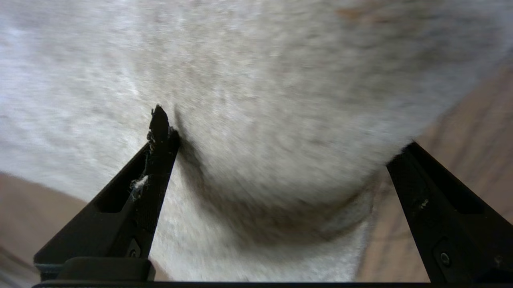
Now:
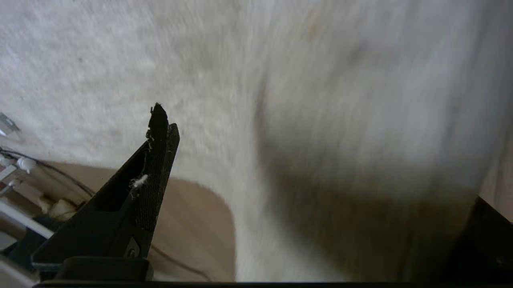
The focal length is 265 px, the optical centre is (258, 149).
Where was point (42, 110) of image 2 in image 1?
out of view
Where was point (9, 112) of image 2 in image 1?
out of view
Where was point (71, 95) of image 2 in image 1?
out of view
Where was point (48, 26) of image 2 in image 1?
out of view
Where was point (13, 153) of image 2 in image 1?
out of view
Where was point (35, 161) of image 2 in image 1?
out of view
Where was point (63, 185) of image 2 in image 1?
out of view
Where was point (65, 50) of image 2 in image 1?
out of view
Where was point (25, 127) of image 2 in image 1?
out of view
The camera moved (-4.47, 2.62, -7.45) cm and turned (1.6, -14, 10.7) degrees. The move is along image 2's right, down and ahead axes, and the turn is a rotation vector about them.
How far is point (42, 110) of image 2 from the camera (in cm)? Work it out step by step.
Match in image 1: out of view, so can't triangulate
Estimated depth ~ 51.8 cm
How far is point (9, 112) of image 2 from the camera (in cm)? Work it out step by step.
Match in image 1: out of view, so can't triangulate
Estimated depth ~ 61.0 cm
